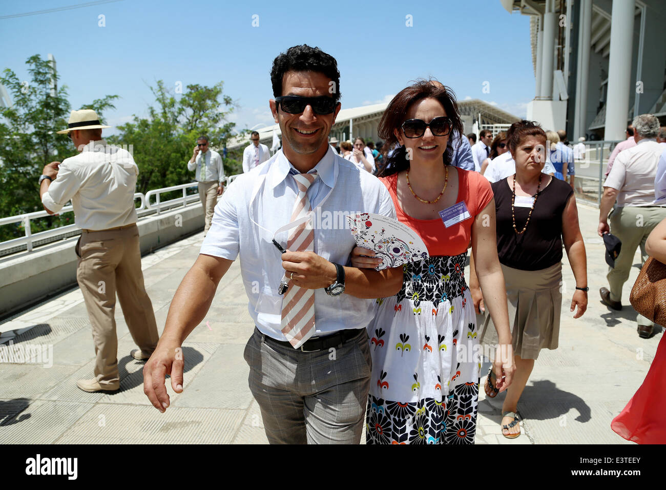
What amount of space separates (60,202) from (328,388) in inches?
129

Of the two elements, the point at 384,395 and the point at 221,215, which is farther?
the point at 384,395

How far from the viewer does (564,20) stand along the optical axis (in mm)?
30828

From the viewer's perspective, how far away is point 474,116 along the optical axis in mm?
44906

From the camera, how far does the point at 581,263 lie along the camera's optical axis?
3359 millimetres

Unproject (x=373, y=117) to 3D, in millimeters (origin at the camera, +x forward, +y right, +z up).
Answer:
(42250, 3471, 11031)

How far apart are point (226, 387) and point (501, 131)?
5562 mm

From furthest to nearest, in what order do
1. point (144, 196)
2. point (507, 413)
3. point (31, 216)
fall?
1. point (144, 196)
2. point (31, 216)
3. point (507, 413)

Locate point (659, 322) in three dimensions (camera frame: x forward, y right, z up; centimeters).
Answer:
(209, 140, -33)

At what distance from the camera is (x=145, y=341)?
4.71 m

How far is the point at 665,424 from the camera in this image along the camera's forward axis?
2172 mm

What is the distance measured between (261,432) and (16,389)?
2264 mm

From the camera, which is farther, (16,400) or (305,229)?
(16,400)

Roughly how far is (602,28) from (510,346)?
145 feet

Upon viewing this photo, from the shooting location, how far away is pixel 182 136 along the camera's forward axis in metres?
21.3

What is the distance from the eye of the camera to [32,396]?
4.05 metres

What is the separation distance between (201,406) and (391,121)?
2710 mm

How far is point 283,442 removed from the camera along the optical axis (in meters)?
2.13

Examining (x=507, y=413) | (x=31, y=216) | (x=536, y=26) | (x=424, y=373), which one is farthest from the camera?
(x=536, y=26)

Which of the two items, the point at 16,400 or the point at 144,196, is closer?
the point at 16,400

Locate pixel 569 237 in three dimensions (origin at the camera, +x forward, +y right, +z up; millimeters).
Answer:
(3408, 1646, 52)

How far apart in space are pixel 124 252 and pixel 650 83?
32.1 m
